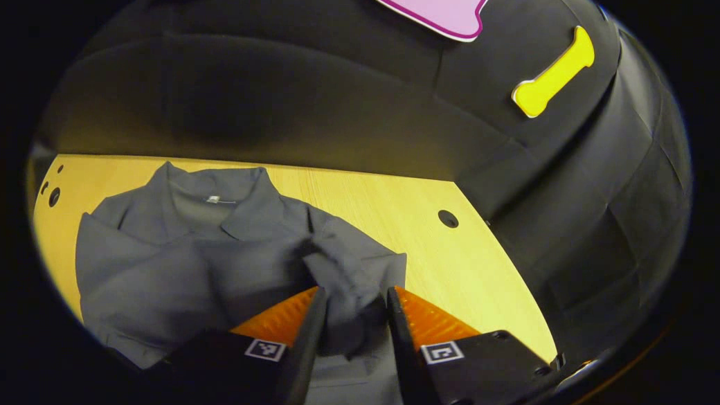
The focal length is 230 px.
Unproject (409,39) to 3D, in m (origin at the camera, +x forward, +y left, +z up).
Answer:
(0.174, -0.054, 0.198)

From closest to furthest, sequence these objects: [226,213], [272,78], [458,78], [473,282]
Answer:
[272,78] < [458,78] < [226,213] < [473,282]

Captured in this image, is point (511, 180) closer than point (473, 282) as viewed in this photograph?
No

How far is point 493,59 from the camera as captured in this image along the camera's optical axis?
0.656ft

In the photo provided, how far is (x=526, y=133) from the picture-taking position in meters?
0.36

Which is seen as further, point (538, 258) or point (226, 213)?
point (538, 258)

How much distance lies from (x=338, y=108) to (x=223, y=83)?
0.485 ft

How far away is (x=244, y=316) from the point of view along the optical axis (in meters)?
0.18

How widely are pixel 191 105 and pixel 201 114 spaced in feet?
0.07

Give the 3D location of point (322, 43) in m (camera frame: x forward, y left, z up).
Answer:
(0.165, 0.037, 0.178)

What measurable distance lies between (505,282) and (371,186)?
0.39m

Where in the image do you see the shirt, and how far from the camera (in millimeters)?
(194, 263), 207 millimeters

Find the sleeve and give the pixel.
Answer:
[350,270]

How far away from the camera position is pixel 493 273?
0.40 metres

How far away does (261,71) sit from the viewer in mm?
177

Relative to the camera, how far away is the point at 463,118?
1.019 ft

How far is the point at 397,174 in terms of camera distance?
47.6 centimetres

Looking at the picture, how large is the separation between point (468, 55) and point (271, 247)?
0.39m

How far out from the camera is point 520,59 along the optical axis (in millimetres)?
193
